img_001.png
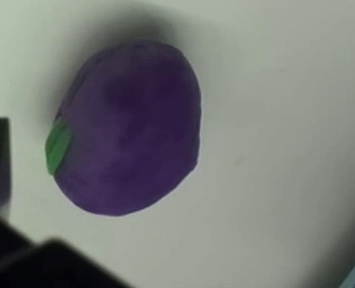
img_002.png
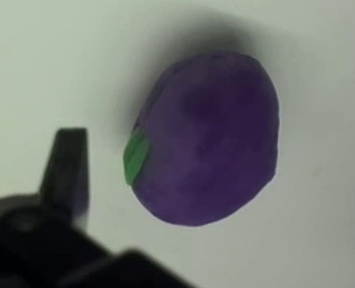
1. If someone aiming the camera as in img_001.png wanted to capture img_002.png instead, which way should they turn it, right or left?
Left.
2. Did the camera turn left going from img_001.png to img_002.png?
Yes.
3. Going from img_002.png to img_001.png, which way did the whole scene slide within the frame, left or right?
Left.
